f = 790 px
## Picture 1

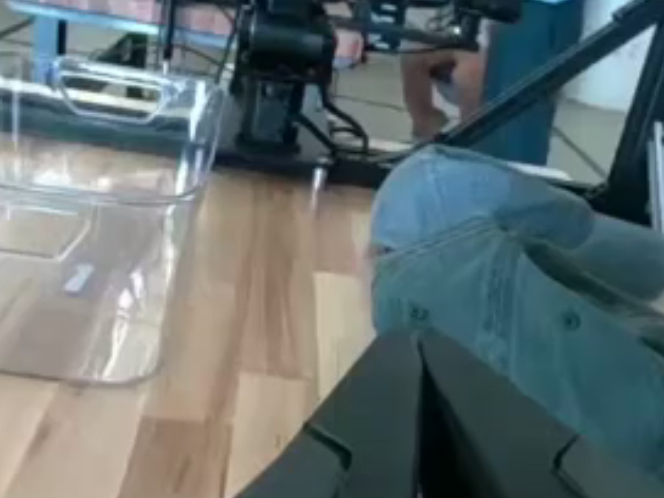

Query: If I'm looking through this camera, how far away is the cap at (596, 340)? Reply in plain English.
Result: Relative to the camera, the cap at (596, 340) sits at a depth of 37.8 centimetres.
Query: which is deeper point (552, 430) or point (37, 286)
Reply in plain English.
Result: Between point (552, 430) and point (37, 286), the one lying at greater depth is point (37, 286).
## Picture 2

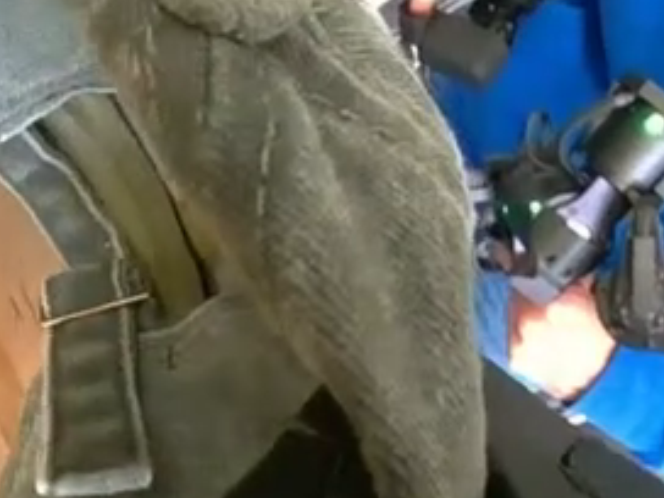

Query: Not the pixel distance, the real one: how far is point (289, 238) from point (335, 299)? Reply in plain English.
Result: The distance separating point (289, 238) and point (335, 299) is roughly 0.7 centimetres.
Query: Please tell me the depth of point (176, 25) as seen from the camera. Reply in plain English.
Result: From where the picture was taken, point (176, 25) is about 8.1 centimetres away.
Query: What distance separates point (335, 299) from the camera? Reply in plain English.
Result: In this image, the depth of point (335, 299) is roughly 7.5 centimetres.
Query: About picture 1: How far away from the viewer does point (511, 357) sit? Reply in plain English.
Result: Relative to the camera, point (511, 357) sits at a depth of 37.7 centimetres.
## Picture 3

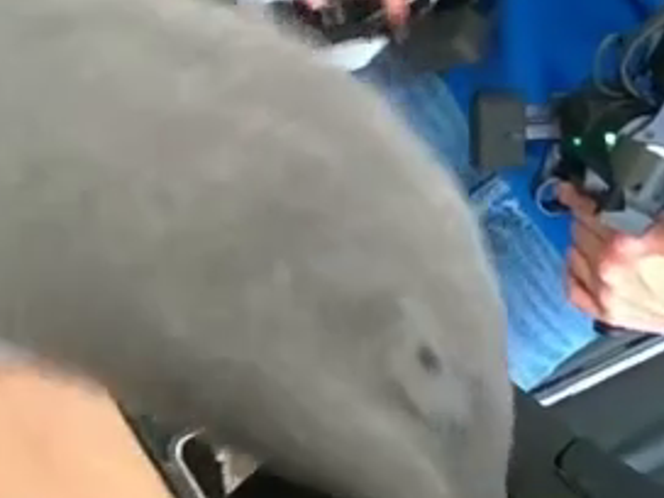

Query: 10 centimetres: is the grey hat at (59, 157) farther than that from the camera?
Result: nope
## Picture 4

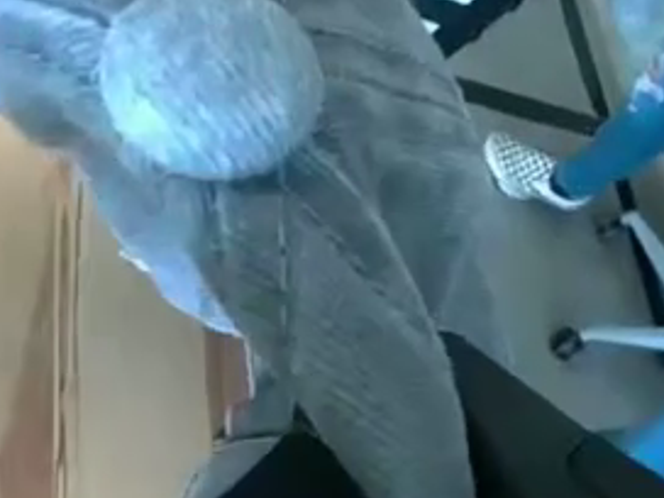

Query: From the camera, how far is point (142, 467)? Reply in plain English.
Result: The camera sees point (142, 467) at a depth of 21.7 centimetres.
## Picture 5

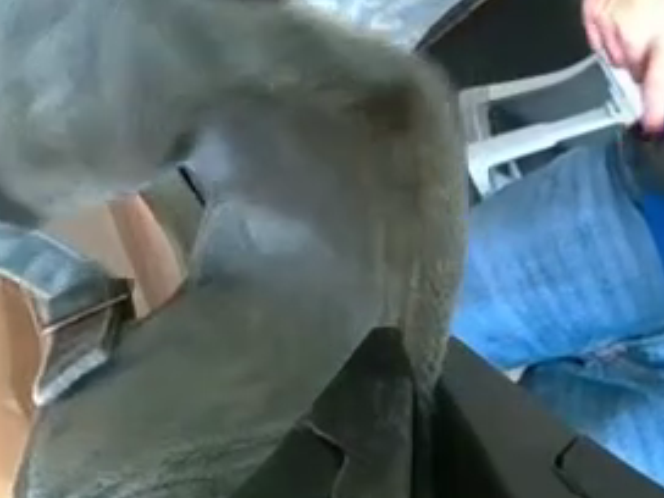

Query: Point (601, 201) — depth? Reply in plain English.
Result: The distance from the camera to point (601, 201) is 74.0 centimetres.
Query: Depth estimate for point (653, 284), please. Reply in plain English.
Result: Relative to the camera, point (653, 284) sits at a depth of 72.2 centimetres.
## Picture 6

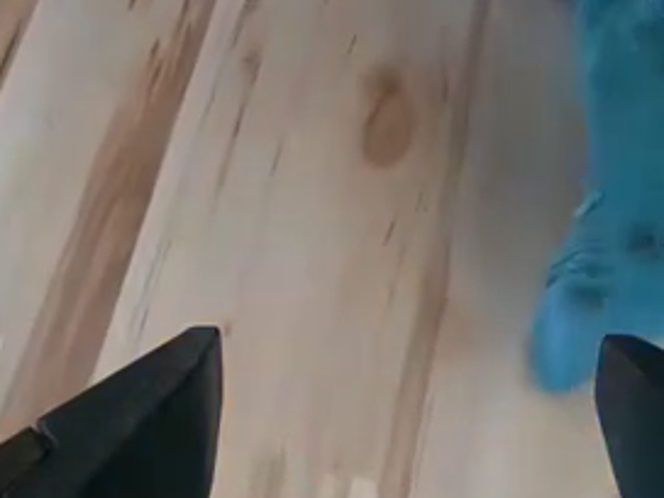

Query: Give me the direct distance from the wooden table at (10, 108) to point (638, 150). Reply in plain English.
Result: The wooden table at (10, 108) and point (638, 150) sit about 16.2 centimetres from each other.
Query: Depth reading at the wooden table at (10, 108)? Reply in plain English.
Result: The wooden table at (10, 108) is at a depth of 20.3 centimetres.
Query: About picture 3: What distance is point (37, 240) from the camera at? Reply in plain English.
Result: Point (37, 240) has a depth from the camera of 7.6 centimetres.
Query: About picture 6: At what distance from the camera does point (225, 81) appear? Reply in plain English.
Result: The depth at point (225, 81) is 23.3 centimetres.
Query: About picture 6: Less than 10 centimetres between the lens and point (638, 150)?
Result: nope
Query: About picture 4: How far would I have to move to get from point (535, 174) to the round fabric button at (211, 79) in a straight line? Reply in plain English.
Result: A string stretched from point (535, 174) to the round fabric button at (211, 79) would measure 177.6 centimetres.
